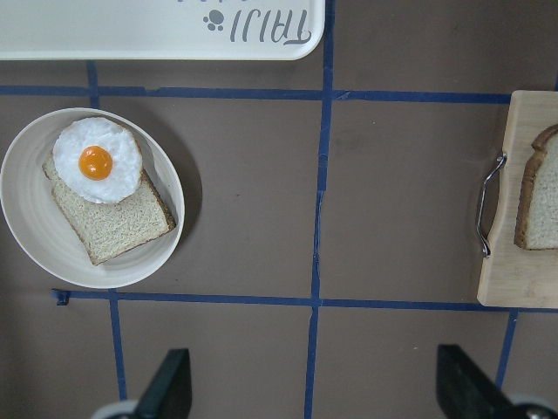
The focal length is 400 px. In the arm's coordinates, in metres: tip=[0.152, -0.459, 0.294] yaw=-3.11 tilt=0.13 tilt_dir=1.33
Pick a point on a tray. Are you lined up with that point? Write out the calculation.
Tray: pixel (158, 26)
Where the gripper would land: (301, 202)
Error right in the picture ≈ -0.143 m
Error up in the picture ≈ 0.184 m
Picture right, in the arm's axes = (cos(yaw), sin(yaw)) = (cos(-3.11), sin(-3.11)) = (-1.000, -0.032)
Picture up, in the arm's axes = (-sin(yaw), cos(yaw)) = (0.032, -1.000)
Move = error right × picture right + error up × picture up = -0.143 × (-1.000, -0.032) + 0.184 × (0.032, -1.000) = (0.149, -0.179) m
New position = tip + move = (0.152, -0.459) + (0.149, -0.179) = (0.301, -0.638) m
Distance to move = √(0.149² + (-0.179)²) = 0.233 m
Lined up (within 0.02 m)? 0.233 ≥ 0.02, so no
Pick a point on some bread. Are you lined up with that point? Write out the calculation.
Bread: pixel (540, 188)
Where the gripper would land: (301, 202)
Error right in the picture ≈ 0.247 m
Error up in the picture ≈ 0.019 m
Picture right, in the arm's axes = (cos(yaw), sin(yaw)) = (cos(-3.11), sin(-3.11)) = (-1.000, -0.032)
Picture up, in the arm's axes = (-sin(yaw), cos(yaw)) = (0.032, -1.000)
Move = error right × picture right + error up × picture up = 0.247 × (-1.000, -0.032) + 0.019 × (0.032, -1.000) = (-0.246, -0.027) m
New position = tip + move = (0.152, -0.459) + (-0.246, -0.027) = (-0.094, -0.486) m
Distance to move = √((-0.246)² + (-0.027)²) = 0.247 m
Lined up (within 0.02 m)? 0.247 ≥ 0.02, so no
